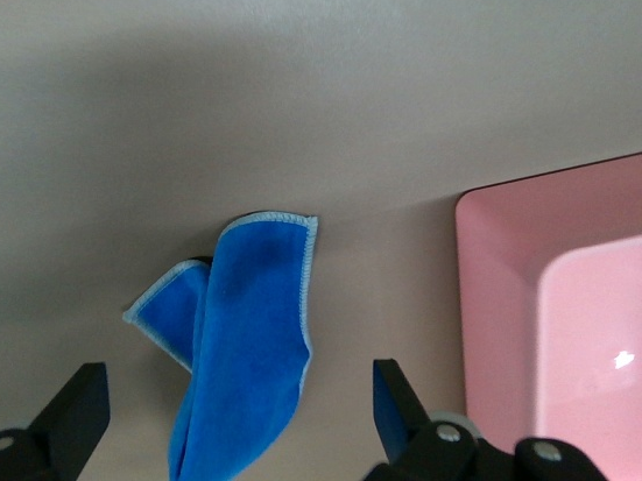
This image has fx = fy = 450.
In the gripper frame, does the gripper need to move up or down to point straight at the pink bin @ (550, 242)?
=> Move the gripper up.
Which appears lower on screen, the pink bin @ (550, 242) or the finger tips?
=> In the photo, the finger tips appear lower than the pink bin @ (550, 242).
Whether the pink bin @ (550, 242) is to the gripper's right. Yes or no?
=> yes
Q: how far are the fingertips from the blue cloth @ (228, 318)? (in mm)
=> Something like 108 mm.
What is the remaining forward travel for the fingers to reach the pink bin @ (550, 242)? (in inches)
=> It's 1.8 in.
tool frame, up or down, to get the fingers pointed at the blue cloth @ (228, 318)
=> Go down.
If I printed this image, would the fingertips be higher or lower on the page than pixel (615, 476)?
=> The fingertips are higher in the image.
